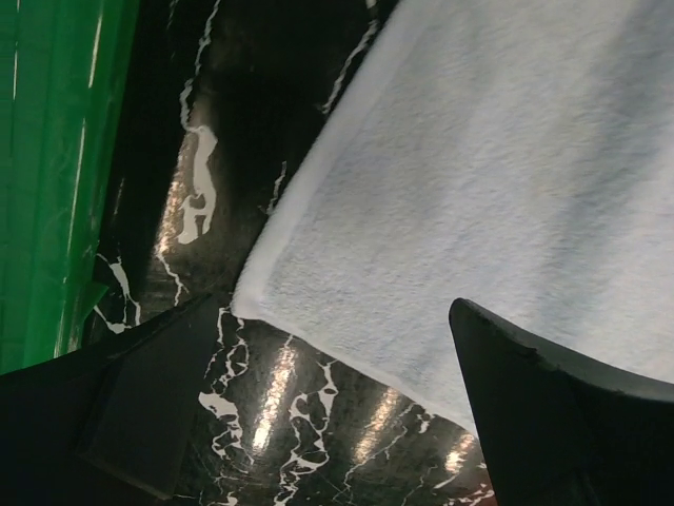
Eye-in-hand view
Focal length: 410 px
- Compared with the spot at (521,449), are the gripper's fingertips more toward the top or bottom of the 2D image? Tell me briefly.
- The gripper's fingertips are nearer the top of the 2D image than the spot at (521,449).
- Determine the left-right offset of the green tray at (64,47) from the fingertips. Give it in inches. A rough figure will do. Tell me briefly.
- Maybe 3 in to the left.
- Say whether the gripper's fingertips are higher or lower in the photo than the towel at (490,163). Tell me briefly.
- The gripper's fingertips are lower in the photo.
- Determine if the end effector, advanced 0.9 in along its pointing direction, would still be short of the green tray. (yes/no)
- Yes.
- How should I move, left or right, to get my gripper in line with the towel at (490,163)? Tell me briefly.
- Right.
